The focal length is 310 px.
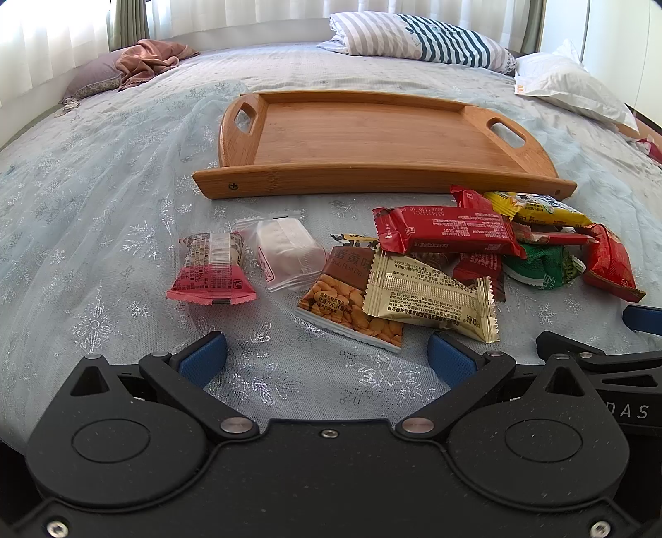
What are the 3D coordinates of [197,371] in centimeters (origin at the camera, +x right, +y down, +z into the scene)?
(-5.0, 4.1, 10.4)

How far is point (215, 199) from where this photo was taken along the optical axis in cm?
23.5

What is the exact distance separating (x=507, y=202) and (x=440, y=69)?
102.0cm

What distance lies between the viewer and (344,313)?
0.151 meters

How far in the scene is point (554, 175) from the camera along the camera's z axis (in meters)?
0.262

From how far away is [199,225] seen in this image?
21.2 centimetres

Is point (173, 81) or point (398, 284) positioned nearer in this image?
point (398, 284)

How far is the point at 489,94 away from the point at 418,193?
693mm

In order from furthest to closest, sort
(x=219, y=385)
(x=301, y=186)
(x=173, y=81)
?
1. (x=173, y=81)
2. (x=301, y=186)
3. (x=219, y=385)

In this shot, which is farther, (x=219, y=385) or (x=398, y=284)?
(x=398, y=284)

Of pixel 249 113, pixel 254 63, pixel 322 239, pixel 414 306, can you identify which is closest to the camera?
pixel 414 306

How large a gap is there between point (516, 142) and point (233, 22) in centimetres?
160.3

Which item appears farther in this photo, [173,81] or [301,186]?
[173,81]

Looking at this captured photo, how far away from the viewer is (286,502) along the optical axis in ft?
0.129

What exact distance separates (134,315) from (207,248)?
59 millimetres

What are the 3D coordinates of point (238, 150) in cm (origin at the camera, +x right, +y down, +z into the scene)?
(-8.1, -9.9, 25.6)

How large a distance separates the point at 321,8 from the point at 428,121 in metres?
1.427

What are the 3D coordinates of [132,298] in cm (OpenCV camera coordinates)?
(-11.7, 2.2, 15.7)

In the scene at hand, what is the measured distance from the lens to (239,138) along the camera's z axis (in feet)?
0.883

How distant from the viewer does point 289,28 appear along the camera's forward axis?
129.3 centimetres

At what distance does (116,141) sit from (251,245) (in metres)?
0.312

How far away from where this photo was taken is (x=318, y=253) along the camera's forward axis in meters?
0.171

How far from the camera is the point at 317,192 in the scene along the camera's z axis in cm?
23.9
